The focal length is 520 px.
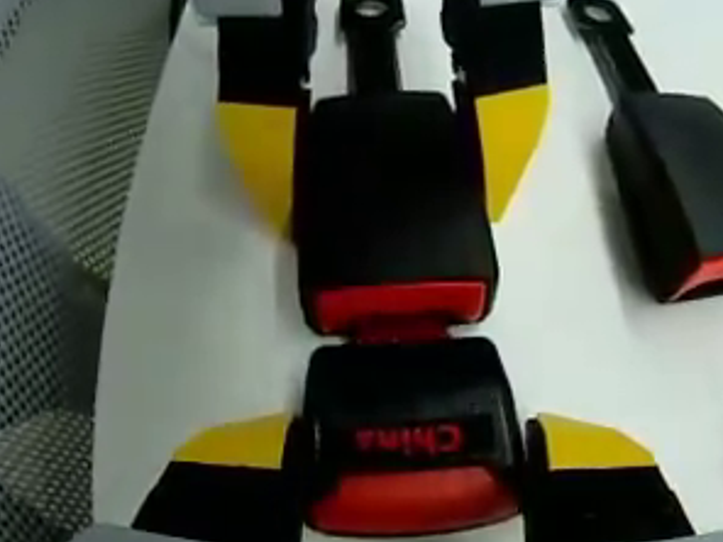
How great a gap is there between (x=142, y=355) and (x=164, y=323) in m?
0.012

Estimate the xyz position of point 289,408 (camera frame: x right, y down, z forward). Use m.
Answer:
(-0.020, 0.039, 0.143)

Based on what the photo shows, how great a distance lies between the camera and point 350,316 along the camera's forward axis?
0.453 ft

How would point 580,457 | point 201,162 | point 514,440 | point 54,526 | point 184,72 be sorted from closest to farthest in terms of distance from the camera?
1. point 580,457
2. point 514,440
3. point 54,526
4. point 201,162
5. point 184,72

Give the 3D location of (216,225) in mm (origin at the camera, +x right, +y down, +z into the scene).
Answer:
(-48, -14, 169)

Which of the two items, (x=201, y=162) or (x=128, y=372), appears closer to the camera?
(x=128, y=372)

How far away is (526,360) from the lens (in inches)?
5.76

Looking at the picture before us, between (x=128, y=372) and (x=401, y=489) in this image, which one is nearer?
(x=401, y=489)

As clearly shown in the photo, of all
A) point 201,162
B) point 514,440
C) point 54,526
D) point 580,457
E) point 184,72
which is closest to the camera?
point 580,457

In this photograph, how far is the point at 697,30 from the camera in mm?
211

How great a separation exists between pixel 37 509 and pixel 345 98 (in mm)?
170

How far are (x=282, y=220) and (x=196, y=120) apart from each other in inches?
2.66

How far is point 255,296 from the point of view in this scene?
0.517ft

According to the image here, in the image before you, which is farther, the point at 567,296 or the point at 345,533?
the point at 567,296

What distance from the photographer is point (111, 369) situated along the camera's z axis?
0.147 m

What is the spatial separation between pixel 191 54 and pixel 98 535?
19.9cm

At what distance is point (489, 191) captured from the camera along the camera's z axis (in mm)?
151

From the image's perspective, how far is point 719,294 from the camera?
0.487 ft

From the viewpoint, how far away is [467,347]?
126mm

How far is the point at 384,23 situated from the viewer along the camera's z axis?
198mm

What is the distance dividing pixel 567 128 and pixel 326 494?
15.5 centimetres

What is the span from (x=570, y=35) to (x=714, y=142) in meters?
0.096

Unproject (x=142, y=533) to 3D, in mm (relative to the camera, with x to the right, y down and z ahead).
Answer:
(-32, 41, 66)
